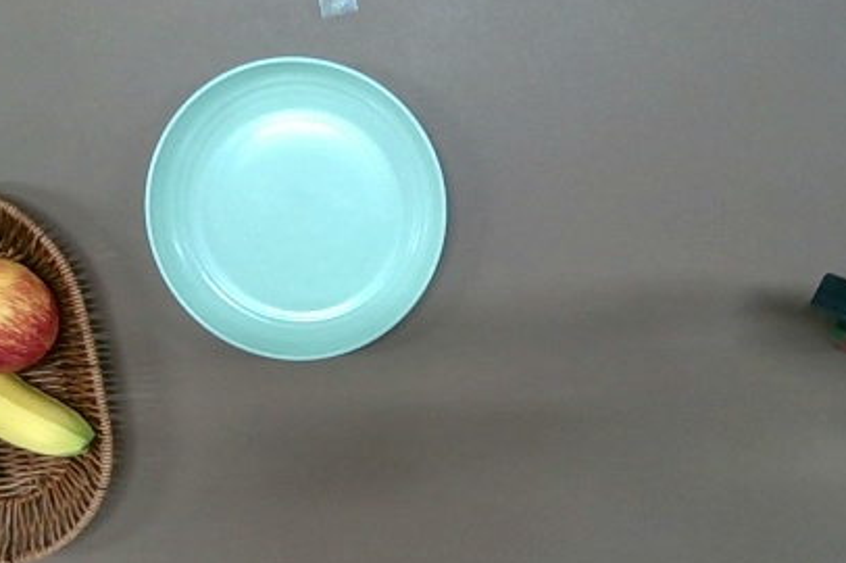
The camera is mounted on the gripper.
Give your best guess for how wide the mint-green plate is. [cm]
19.6
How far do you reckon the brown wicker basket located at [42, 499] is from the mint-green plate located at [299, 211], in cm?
28.7
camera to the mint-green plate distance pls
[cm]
54.5
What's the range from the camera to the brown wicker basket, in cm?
59.4
